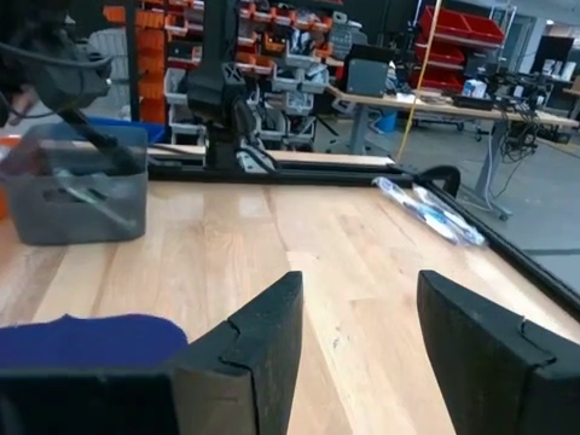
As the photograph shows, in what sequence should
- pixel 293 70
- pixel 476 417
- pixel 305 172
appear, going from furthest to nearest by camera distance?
pixel 293 70
pixel 305 172
pixel 476 417

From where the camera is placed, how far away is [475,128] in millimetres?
4865

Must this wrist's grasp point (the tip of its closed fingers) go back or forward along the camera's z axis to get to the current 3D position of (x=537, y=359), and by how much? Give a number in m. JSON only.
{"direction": "back", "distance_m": 0.052}

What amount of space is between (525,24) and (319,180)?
17.382 ft

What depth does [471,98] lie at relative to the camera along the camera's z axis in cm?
239.2

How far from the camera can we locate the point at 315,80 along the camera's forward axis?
2.076 m

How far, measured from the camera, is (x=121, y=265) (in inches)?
16.21

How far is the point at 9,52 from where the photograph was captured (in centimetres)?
36.9

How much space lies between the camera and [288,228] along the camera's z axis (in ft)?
1.698

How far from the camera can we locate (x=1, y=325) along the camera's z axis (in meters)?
0.325

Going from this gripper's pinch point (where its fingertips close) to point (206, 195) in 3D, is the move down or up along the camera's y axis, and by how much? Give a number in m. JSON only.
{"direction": "up", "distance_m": 0.052}

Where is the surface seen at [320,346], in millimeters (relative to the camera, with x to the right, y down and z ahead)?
(27, 111, 337)

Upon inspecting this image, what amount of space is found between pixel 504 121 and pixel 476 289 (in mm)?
2612

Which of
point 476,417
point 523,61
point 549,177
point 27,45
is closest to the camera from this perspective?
point 476,417

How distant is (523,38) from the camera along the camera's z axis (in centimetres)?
452.5

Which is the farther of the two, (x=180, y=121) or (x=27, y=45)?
(x=180, y=121)

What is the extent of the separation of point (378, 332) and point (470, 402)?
0.300 meters

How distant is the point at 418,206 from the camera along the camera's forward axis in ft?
1.996

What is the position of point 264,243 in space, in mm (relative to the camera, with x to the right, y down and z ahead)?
(-31, 32, 480)

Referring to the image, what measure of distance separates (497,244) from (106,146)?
56.1 centimetres

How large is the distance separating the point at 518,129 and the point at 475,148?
1363mm

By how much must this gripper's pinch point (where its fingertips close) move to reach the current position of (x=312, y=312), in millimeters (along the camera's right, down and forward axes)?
(3, 72, 267)

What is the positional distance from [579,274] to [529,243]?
1.143 feet

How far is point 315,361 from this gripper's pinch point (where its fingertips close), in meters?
0.236

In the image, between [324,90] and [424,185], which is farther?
[324,90]

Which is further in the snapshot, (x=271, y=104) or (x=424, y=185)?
(x=271, y=104)

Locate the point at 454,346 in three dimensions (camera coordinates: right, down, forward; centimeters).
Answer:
(3.4, 2.7, 7.8)
